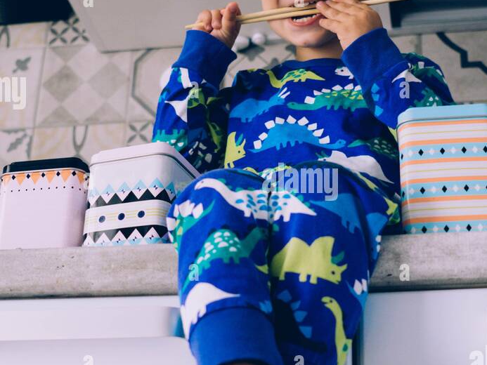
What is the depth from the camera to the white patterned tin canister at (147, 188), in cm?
93.0
